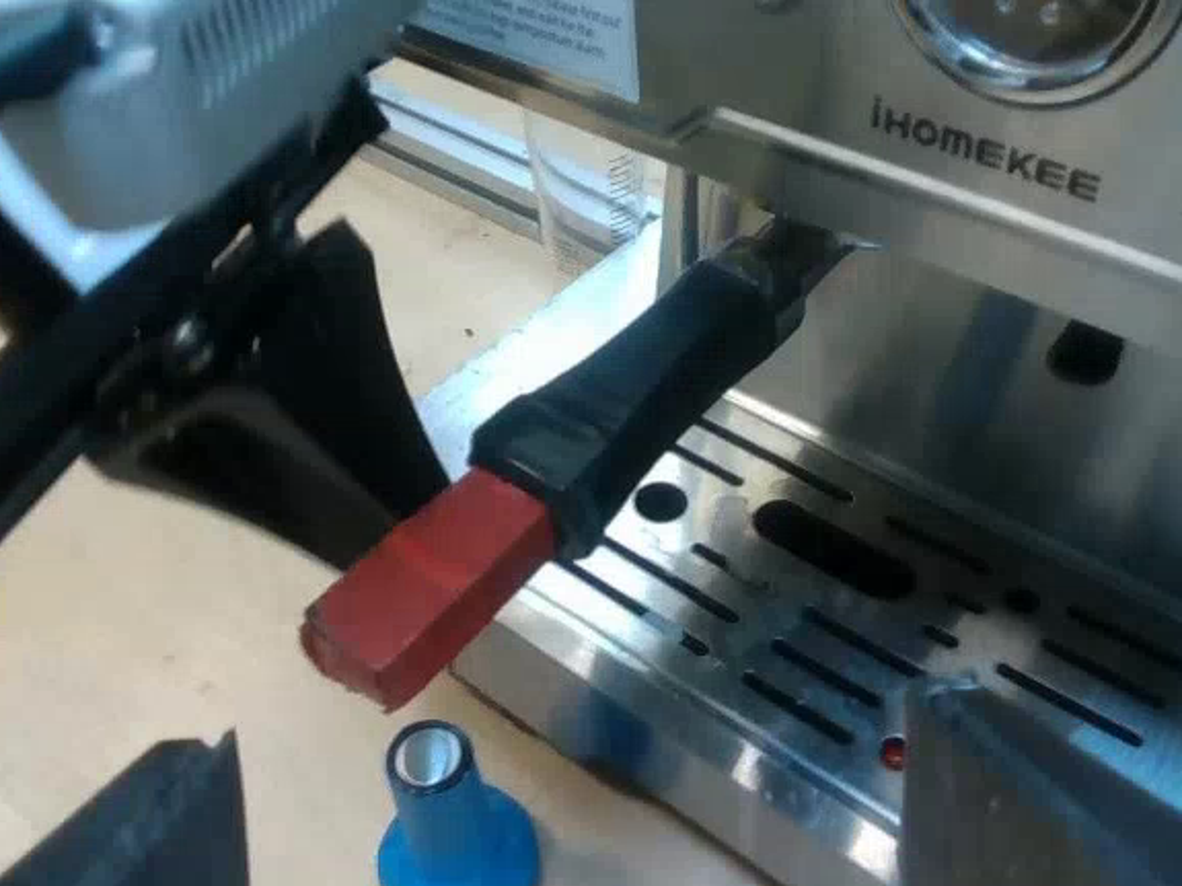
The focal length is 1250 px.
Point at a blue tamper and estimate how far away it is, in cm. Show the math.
Position in the image: (453, 833)
Endpoints: (387, 831), (537, 831)
Size in pixels = 537 - 387 = 150 px
Actual size ≈ 4.6 cm
Distance from the camera = focal length · actual size / size in pixels = 1250 · 4.6 / 150 = 38.3 cm
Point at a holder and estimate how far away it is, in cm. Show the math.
Position in the image: (658, 381)
Endpoints: (523, 395), (627, 494)
Size in pixels = √((627 - 523)² + (494 - 395)²) = 144 px
Actual size ≈ 2.8 cm
Distance from the camera = focal length · actual size / size in pixels = 1250 · 2.8 / 144 = 24.3 cm
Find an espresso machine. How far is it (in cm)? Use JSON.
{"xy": [977, 412], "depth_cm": 38.2}
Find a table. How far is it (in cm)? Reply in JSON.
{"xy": [114, 658], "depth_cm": 46.5}
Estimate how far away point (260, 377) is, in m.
0.220
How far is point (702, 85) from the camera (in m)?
0.233
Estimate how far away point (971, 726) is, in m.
0.099
